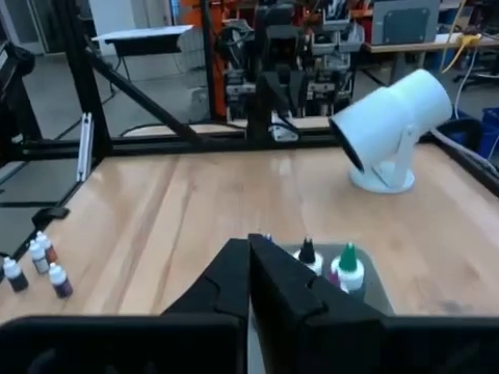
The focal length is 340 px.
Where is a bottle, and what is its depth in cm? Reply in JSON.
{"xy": [12, 271], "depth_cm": 42.6}
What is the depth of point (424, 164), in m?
0.62
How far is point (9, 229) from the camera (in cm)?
203.2
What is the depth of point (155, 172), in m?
0.70
